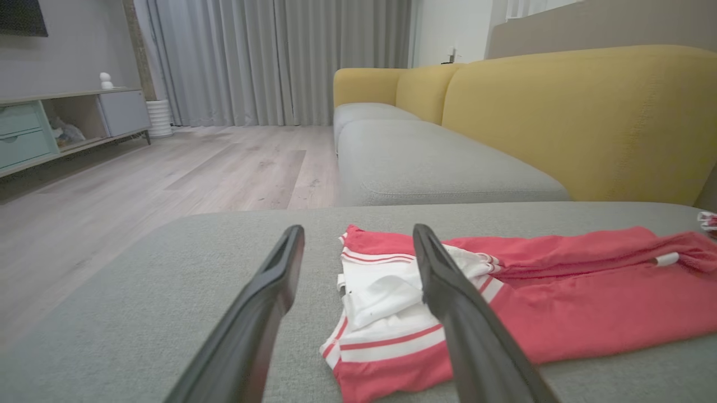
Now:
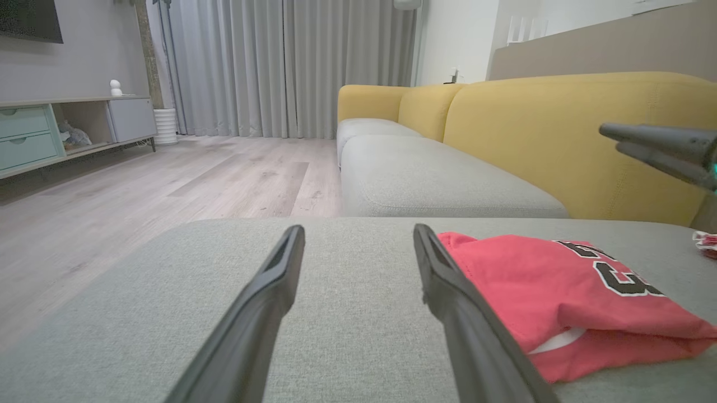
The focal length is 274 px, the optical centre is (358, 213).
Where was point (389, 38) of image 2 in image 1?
[384, 18]
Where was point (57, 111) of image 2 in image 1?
[48, 107]
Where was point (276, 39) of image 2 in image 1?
[268, 23]
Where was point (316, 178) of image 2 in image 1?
[314, 166]
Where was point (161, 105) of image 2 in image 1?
[154, 96]
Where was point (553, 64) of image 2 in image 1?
[553, 39]
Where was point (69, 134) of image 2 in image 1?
[62, 130]
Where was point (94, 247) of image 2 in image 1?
[93, 244]
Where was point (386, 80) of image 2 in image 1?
[382, 62]
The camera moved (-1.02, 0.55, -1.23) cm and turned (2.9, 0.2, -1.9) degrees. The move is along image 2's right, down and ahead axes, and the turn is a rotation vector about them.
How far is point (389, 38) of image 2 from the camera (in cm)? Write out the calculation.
Same point in image 1: (384, 18)
Lens distortion: small
Corrected for the turn = (384, 18) rotated by (-2.9, -0.2, 1.9) degrees = (388, 39)
Parallax in x = 388 - 389 = -1 px, too small to triangulate
Depth by eye ≈ 330.5 cm
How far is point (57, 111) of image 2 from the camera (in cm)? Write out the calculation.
Same point in image 1: (48, 107)
Lens distortion: too large to triangulate
Depth by eye ≈ 183.7 cm
